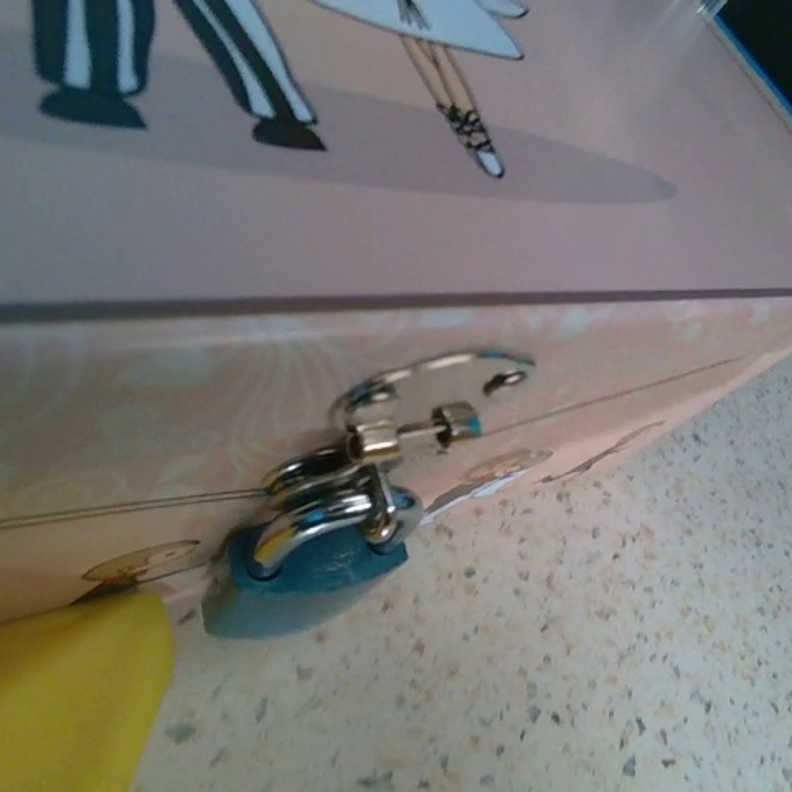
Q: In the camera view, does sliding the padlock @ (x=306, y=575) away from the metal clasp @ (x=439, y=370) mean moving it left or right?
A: Left
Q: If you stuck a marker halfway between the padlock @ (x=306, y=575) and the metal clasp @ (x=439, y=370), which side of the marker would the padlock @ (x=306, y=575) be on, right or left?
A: Left
